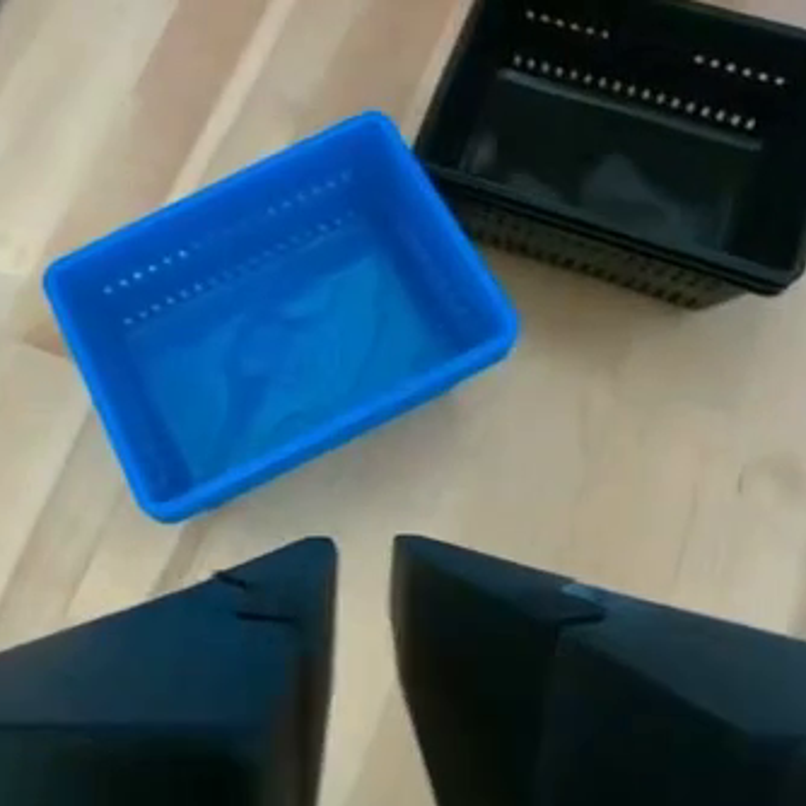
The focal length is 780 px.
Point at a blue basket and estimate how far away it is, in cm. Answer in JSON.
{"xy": [288, 310], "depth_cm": 36.7}
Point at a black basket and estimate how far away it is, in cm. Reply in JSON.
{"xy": [631, 136], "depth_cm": 38.5}
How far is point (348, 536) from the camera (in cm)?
34.4
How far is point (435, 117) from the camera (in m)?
0.335
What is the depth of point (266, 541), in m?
0.346
